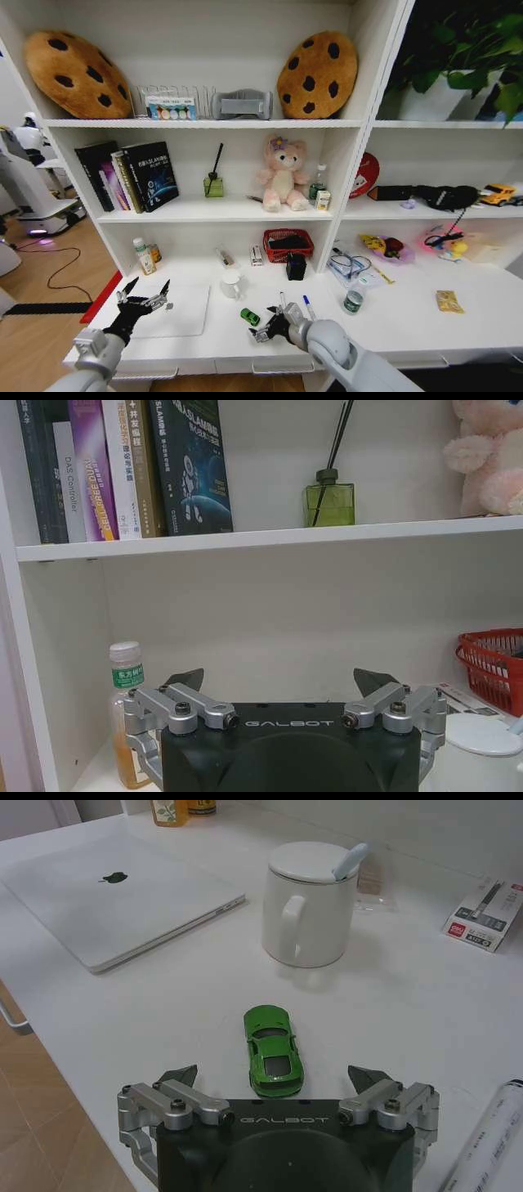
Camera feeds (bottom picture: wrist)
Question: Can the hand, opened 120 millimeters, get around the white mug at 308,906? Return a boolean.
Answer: true

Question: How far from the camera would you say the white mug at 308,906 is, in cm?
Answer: 27.6 centimeters

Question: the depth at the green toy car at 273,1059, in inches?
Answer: 8.9 inches

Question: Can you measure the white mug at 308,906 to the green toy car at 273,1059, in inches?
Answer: 5.4 inches

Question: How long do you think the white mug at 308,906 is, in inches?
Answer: 4.8 inches

